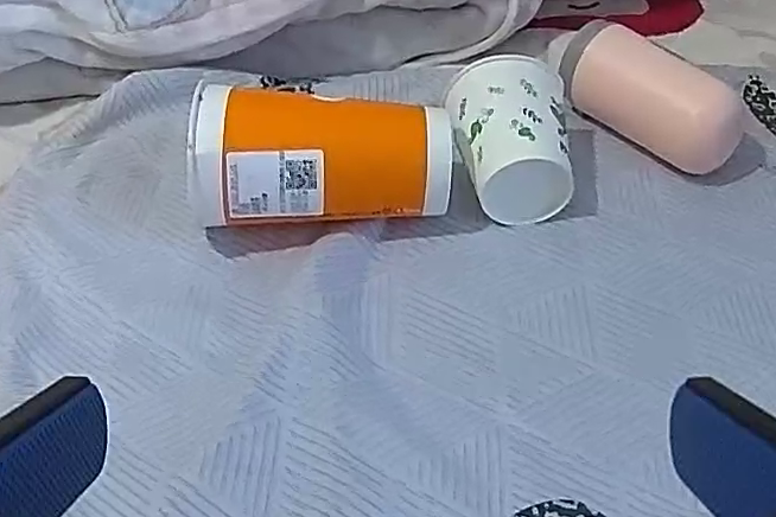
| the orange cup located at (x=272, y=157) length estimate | 13.6 centimeters |
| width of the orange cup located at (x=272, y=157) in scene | 6.4 centimeters |
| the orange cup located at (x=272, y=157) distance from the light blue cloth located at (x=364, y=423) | 14.3 centimeters |
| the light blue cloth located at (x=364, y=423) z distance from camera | 39.1 centimeters |
